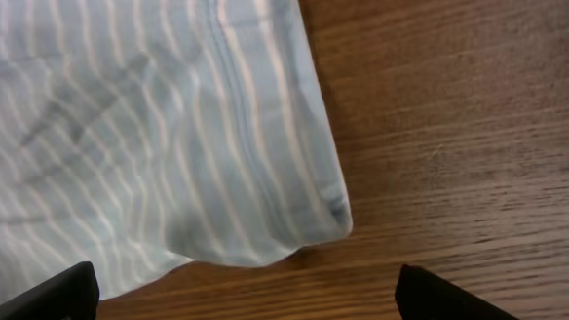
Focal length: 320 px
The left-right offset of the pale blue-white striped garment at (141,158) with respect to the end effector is 5 centimetres left.
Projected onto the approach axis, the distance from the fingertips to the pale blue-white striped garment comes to 5 centimetres.
